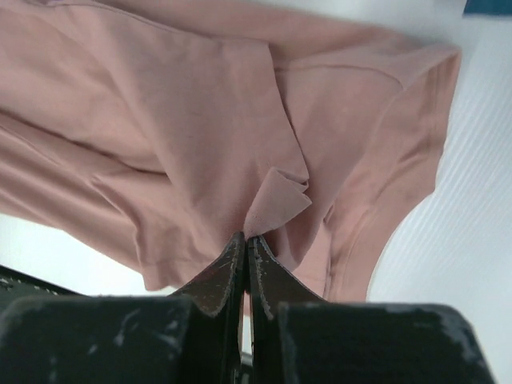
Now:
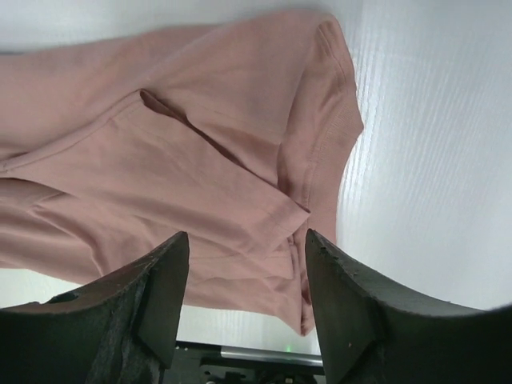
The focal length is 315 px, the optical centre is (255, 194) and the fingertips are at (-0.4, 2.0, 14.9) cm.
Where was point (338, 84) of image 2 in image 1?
[426, 144]
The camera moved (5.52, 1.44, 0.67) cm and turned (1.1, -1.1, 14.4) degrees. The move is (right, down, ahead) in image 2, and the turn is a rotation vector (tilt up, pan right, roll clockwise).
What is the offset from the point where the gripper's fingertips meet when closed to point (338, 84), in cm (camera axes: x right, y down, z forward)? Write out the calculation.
Match in image 1: (426, 144)
Lens distortion: small
Corrected for the turn = (426, 144) rotated by (-1.1, 1.1, -14.4) degrees = (416, 108)
Disparity in x = 416 - 338 = 78 px
Pixels from centre = 416 - 255 = 161 px
Depth = (focal length × move right - pixels from centre × move ahead) / disparity = (315 × 5.52 - 161 × 0.67) / 78 = (1738.8 - 107.87) / 78 = 1630.93 / 78 = 20.9 cm
Right of the camera = (x - centre x) × depth / focal length = (338 - 255) × 20.9 / 315 = 5.5 cm
Down from the camera = (y - centre y) × depth / focal length = (84 - 194) × 20.9 / 315 = -7.3 cm
Offset = (right, down, depth) - fingertips = (5.5, -7.3, 20.9) - (-0.4, 2.0, 14.9) = (5.9, -9.3, 6.0) cm
Between the fingers? no
